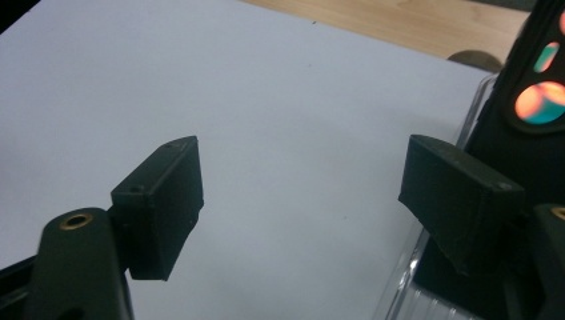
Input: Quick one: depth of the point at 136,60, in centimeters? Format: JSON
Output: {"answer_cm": 32.3}
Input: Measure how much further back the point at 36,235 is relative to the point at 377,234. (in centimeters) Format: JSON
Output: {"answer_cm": 5.1}
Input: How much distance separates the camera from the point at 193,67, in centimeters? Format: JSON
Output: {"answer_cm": 30.1}
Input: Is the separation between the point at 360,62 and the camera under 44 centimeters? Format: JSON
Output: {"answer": true}
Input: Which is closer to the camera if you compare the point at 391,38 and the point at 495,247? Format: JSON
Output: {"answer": "point at 495,247"}
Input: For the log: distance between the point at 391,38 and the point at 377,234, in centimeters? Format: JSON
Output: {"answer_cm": 20.6}
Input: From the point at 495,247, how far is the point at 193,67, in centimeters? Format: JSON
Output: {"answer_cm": 29.6}
